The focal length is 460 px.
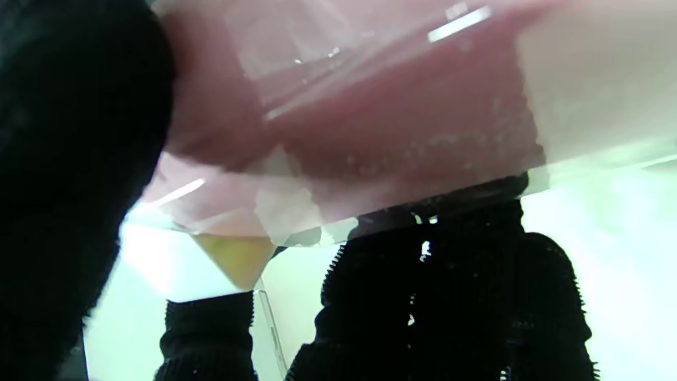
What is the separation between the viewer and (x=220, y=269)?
0.352 ft

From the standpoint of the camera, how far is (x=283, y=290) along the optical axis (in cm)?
77.9

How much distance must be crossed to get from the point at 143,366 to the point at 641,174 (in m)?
0.913

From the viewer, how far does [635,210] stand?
54.5 cm

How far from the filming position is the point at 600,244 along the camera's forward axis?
55.5 centimetres

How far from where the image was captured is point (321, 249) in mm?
760

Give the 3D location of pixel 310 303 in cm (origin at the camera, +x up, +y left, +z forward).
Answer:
(-18.5, 4.7, 74.0)

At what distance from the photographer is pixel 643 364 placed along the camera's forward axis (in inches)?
19.60

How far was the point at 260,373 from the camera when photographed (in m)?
0.732

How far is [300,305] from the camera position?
2.459 ft

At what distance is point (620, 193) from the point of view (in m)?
0.558

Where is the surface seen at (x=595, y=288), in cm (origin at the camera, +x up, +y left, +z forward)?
(-11.3, -29.1, 54.3)

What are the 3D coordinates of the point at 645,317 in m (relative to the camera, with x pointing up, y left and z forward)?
(-0.137, -0.326, 0.511)

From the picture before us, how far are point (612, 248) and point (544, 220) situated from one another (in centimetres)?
7.9
